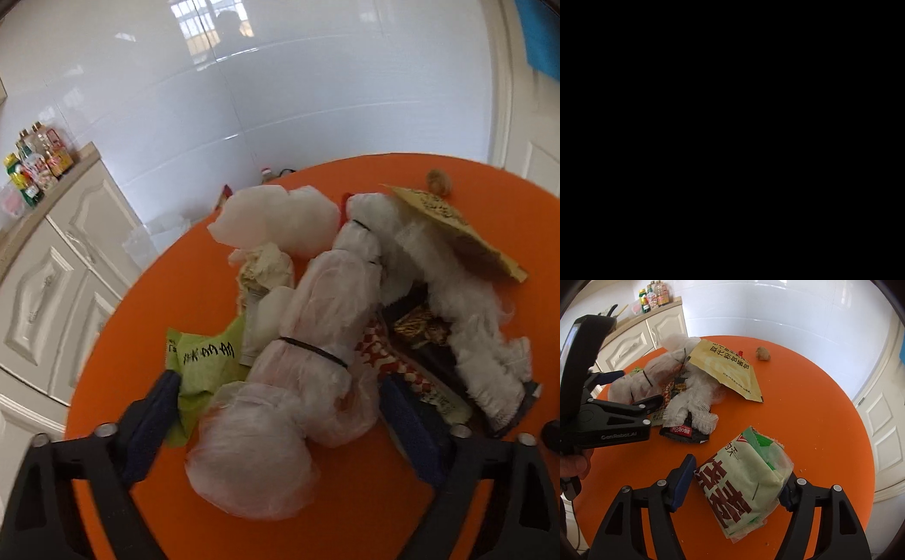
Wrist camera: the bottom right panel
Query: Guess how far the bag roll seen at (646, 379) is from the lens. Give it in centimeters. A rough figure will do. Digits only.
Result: 16
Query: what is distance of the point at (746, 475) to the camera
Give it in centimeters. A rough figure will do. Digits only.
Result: 8
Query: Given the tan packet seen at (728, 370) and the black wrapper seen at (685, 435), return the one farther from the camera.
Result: tan packet
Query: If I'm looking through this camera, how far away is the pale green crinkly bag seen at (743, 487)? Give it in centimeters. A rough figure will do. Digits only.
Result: 8
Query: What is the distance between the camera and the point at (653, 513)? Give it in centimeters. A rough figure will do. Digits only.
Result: 5
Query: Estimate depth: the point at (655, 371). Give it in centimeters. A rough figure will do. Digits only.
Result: 16
